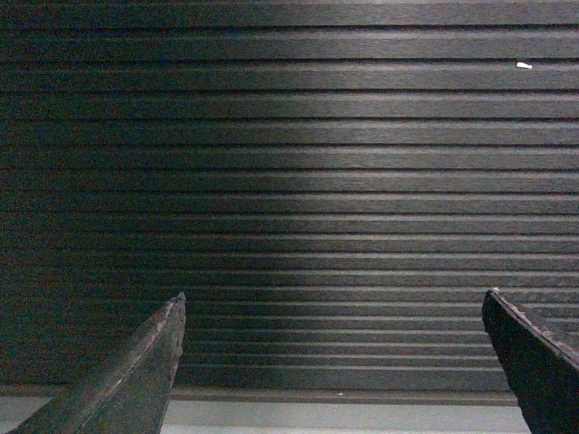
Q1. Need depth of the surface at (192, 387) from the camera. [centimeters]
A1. 47.8 cm from the camera.

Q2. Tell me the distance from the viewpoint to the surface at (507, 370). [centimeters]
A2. Depth: 8.8 cm.

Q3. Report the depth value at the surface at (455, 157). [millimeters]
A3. Maybe 321 mm.

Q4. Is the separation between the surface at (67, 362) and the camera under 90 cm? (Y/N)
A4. Y

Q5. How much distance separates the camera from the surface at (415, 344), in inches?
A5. Maybe 17.1 in.

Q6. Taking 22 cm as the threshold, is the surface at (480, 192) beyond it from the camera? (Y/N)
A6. Y

